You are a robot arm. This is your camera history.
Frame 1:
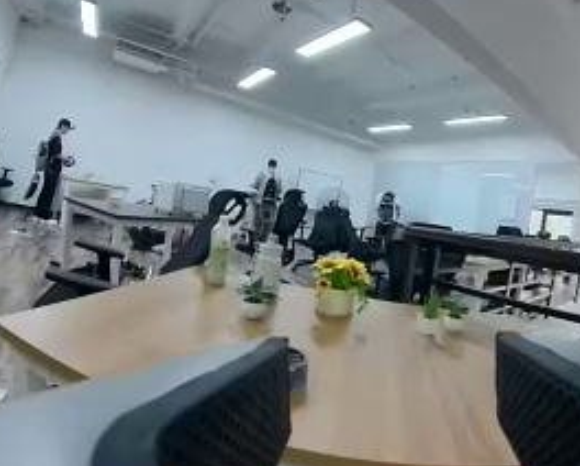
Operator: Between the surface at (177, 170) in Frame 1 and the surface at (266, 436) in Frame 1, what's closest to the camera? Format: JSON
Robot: {"result": "surface at (266, 436) in Frame 1"}
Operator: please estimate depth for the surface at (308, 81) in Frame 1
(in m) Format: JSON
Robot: {"result_m": 6.12}
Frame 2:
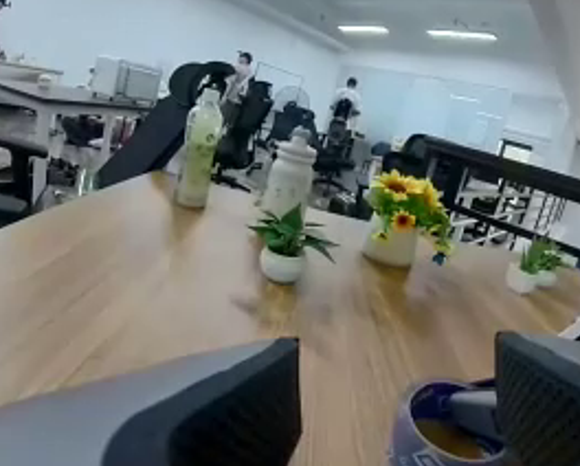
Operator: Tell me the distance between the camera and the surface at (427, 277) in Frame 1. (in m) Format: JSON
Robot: {"result_m": 1.54}
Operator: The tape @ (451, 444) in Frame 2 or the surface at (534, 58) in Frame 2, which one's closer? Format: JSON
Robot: {"result": "tape @ (451, 444) in Frame 2"}
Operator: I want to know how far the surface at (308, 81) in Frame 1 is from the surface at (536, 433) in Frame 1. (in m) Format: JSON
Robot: {"result_m": 6.75}
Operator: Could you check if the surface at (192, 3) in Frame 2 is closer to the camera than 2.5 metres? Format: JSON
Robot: {"result": false}
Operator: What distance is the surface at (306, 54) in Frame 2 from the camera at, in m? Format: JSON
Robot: {"result_m": 6.03}
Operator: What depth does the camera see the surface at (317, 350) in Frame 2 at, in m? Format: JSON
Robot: {"result_m": 0.34}
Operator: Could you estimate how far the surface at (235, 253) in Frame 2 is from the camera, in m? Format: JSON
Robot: {"result_m": 0.51}
